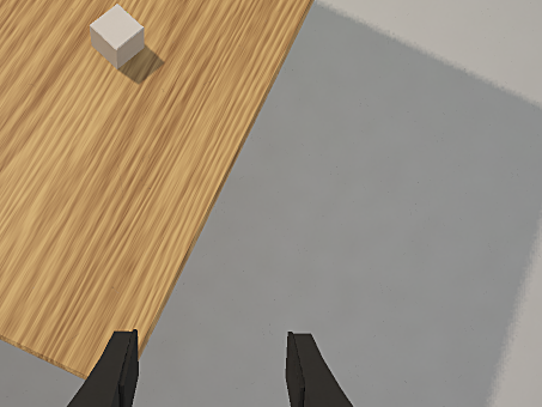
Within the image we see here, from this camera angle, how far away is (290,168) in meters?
1.34

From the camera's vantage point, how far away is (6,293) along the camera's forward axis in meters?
0.39

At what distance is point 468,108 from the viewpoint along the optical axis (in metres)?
1.47

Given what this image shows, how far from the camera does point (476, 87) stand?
1489 millimetres

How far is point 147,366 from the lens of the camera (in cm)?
115.4

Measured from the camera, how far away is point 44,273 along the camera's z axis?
402 mm

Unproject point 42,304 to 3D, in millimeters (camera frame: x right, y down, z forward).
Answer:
(-142, 63, 396)

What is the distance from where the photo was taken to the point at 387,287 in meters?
1.29

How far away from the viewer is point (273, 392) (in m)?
1.18
